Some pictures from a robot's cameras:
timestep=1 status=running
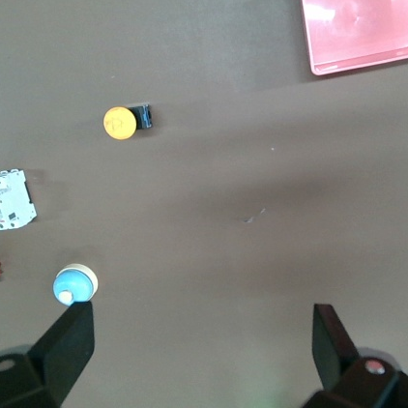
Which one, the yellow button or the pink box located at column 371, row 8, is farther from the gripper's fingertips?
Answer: the pink box
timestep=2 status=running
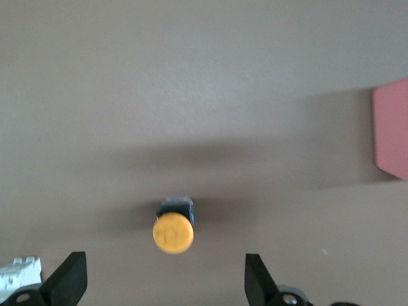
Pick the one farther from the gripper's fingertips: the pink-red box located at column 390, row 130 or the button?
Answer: the pink-red box
